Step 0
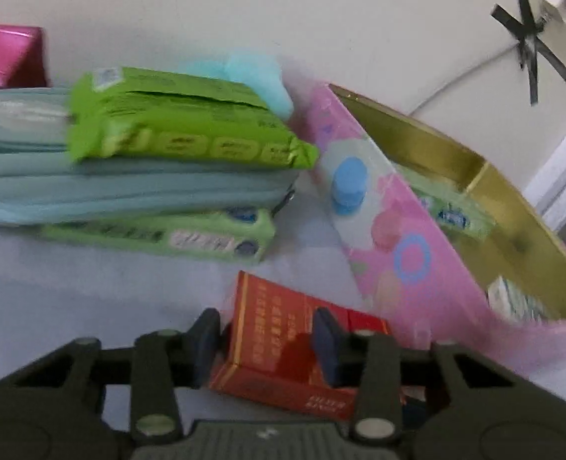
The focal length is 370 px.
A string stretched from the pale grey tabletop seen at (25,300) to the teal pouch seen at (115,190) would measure 67 millimeters.
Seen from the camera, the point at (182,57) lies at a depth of 348 millimeters.
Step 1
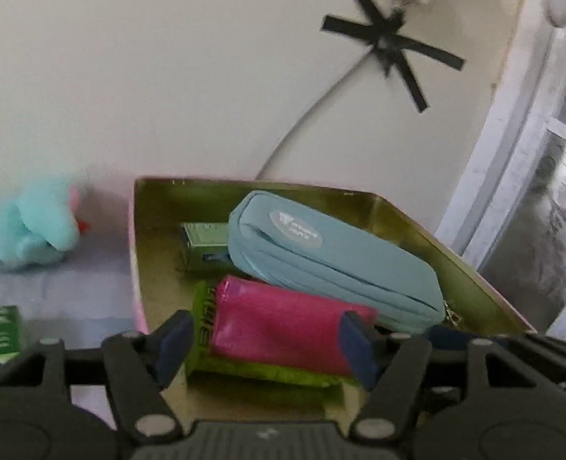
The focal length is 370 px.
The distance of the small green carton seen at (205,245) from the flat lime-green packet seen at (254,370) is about 144 millimeters.
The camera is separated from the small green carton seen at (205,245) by 332 millimeters.
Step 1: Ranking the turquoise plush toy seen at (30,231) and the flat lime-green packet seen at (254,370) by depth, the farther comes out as the turquoise plush toy.
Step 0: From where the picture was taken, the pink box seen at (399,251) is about 222 millimeters away.
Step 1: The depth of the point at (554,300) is 480 millimeters.
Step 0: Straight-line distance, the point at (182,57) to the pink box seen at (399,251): 283 millimeters.
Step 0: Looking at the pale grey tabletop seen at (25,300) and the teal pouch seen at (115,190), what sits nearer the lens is the pale grey tabletop.
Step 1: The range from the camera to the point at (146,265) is 317 millimeters.
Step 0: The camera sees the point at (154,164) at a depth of 175 millimeters.
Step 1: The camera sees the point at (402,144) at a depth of 489 millimeters.
